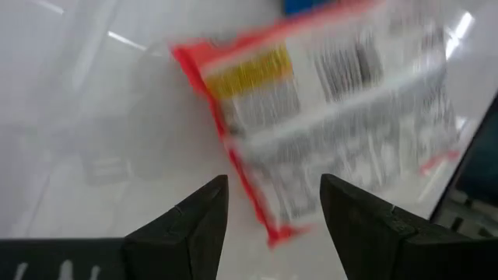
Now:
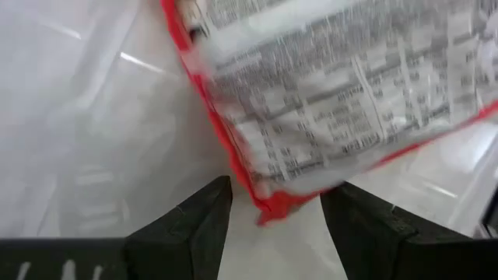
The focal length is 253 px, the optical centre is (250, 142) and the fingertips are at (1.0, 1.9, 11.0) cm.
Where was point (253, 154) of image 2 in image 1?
[269, 203]
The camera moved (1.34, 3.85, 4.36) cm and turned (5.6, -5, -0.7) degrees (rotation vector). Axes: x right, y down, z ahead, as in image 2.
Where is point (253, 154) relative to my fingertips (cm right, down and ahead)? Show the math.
Match in image 1: (269, 203)
Lens distortion: small
With the camera's turn undone = (269, 203) rotated by (-5.6, 5, 0.7) degrees = (291, 231)
Parallax in y = 231 − 154 = 77 px
Pixels from centre = 231 − 142 = 89 px
Depth = (focal length × move down − pixels from centre × move ahead) ÷ parallax = (253 × 3.85 − 89 × 4.36) ÷ 77 = (974.05 − 388.04) ÷ 77 = 586.01 ÷ 77 = 7.6 cm
Right of the camera = (x − centre x) × depth ÷ focal length = (253 − 250) × 7.6 ÷ 253 = 0.1 cm
Down from the camera = (y − centre y) × depth ÷ focal length = (154 − 142) × 7.6 ÷ 253 = 0.4 cm
From the fingertips = (right, down, depth) − fingertips = (0.1, 0.4, 7.6) − (1.0, 1.9, 11.0) = (-0.9, -1.5, -3.4) cm
Would closing now pinch that exact spot? no
